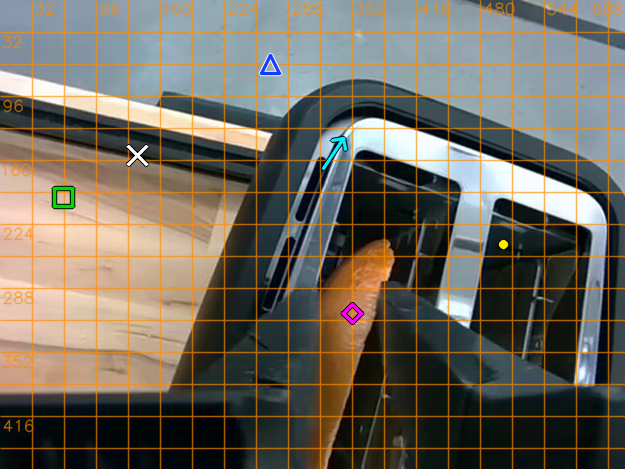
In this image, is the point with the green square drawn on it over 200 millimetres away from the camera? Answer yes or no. Yes.
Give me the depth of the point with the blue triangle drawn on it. 1259 millimetres.
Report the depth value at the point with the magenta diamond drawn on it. 114 millimetres.
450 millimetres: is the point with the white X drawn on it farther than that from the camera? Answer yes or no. No.
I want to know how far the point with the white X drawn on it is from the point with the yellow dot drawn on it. 261 millimetres.
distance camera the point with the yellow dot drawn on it 149 millimetres.
